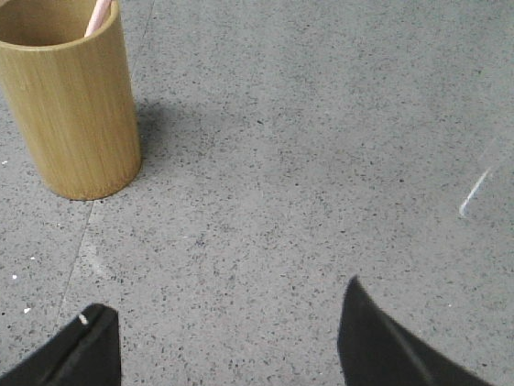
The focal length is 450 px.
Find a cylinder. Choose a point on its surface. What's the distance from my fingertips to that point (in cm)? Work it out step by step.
Where the fingertips would meet: pixel (229, 333), depth: about 11.7 cm
Cylinder: pixel (61, 96), depth: about 26.3 cm
Ahead = object depth - fingertip depth = 26.3 - 11.7 = 14.6 cm
Right of the fingertips: about -9.3 cm
Down from the fingertips: about -9.7 cm
Total distance = sqrt(ahead^2 + right^2 + down^2) = sqrt(14.6^2 + (-9.3)^2 + (-9.7)^2) = 19.8 cm
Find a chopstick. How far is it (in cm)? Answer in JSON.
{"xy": [99, 15], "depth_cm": 26.9}
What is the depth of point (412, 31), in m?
0.484
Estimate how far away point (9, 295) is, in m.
0.295
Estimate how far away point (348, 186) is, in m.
0.355
